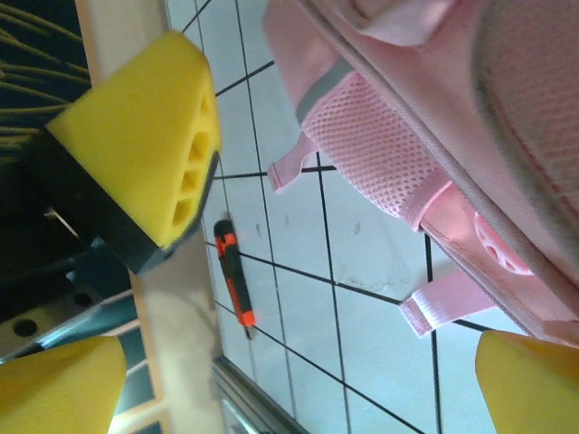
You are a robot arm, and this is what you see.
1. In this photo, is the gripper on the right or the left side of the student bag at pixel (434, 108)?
left
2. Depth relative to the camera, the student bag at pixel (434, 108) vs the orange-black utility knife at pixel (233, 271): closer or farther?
closer
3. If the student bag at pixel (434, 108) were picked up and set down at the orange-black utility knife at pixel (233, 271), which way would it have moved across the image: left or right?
left
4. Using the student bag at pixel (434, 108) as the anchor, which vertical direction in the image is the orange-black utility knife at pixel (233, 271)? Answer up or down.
down
